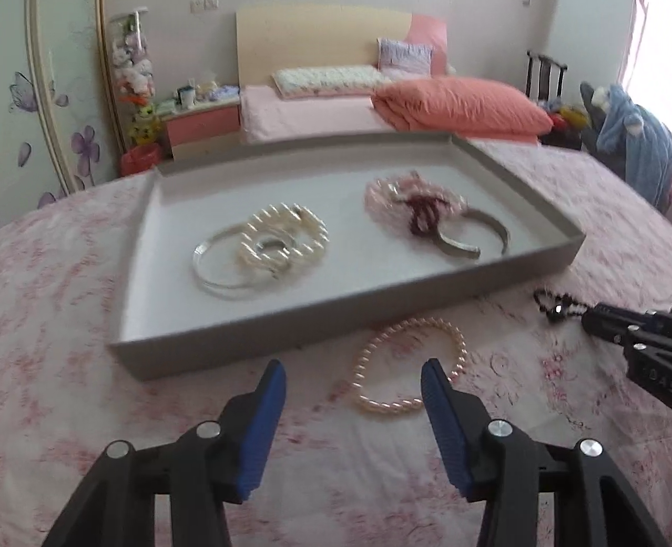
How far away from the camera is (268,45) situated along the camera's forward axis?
1643 millimetres

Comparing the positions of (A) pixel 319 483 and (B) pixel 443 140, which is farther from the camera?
(B) pixel 443 140

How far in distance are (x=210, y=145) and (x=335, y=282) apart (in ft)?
6.116

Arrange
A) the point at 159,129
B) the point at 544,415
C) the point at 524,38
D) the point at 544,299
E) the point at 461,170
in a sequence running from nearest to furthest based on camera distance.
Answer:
the point at 544,415 → the point at 544,299 → the point at 461,170 → the point at 159,129 → the point at 524,38

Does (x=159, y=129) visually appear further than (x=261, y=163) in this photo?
Yes

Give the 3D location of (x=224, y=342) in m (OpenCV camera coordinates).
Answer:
(-0.053, 0.032, 0.144)

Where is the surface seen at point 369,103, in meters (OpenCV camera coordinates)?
(0.163, -0.893, 1.525)

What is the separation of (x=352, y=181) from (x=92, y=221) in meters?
0.272

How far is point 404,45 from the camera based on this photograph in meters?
1.770

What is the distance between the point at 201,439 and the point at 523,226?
11.48 inches

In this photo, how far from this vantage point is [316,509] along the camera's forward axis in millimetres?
109

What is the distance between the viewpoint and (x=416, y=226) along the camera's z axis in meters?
0.229

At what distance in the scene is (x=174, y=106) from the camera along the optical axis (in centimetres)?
157.4

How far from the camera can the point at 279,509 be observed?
0.355 feet

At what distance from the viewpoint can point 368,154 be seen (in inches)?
12.74

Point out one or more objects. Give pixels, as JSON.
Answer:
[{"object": "pink pearl bracelet", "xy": [406, 364]}]

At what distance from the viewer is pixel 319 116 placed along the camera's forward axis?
1.350 metres

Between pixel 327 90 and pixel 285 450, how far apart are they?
1803 mm
